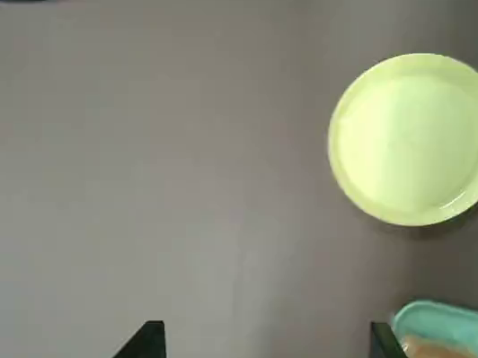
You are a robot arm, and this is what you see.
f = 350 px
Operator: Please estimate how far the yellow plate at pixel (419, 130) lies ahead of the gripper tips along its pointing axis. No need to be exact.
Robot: Looks like 0.25m.
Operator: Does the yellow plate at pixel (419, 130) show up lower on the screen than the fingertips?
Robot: No.
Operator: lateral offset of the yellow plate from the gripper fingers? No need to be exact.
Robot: Something like 0.15m to the right.
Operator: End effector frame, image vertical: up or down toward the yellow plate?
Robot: Up, in its own frame.
